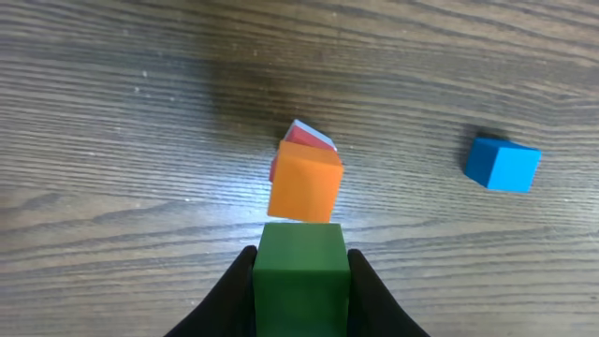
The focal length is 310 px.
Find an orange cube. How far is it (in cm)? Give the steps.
Position in the image: (309, 174)
Endpoints: (274, 177), (338, 189)
Size in the image = √((338 − 274)² + (189 − 177)²) = 65 px
Physical size ≈ 2.6 cm
Depth = focal length × physical size / size in the image = 310 × 2.6 / 65 = 12.4 cm
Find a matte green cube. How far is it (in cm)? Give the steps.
Position in the image: (302, 265)
Endpoints: (254, 280), (349, 280)
Size in the image = 349 − 254 = 95 px
Physical size ≈ 2.6 cm
Depth = focal length × physical size / size in the image = 310 × 2.6 / 95 = 8.5 cm
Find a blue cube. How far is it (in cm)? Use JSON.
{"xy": [502, 165], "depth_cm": 17.5}
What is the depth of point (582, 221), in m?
0.219
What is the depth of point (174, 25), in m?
0.170
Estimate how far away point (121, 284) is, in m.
0.221
